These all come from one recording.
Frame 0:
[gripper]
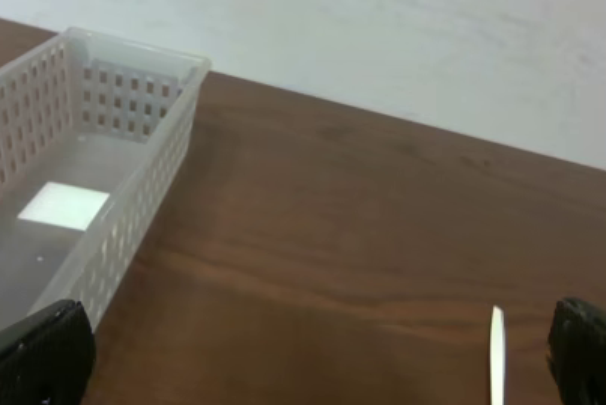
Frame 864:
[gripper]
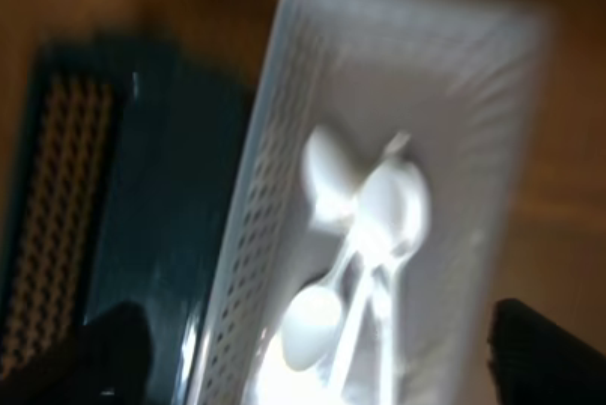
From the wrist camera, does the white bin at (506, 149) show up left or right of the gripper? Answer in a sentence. Aligning the TCP with the white bin at (506, 149) requires a shift to the right.
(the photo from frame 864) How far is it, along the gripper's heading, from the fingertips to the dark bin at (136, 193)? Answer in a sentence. Projected onto the approach axis, the distance from the fingertips to the dark bin at (136, 193) comes to 0.239 m.
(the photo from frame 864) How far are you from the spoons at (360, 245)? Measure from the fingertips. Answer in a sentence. From the fingertips, the distance to the spoons at (360, 245) comes to 0.243 m.
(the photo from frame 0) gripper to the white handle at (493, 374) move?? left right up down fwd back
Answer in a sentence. The three-part move needed to put the fingertips on the white handle at (493, 374) is 0.117 m to the right, 0.184 m down and 0.157 m forward.
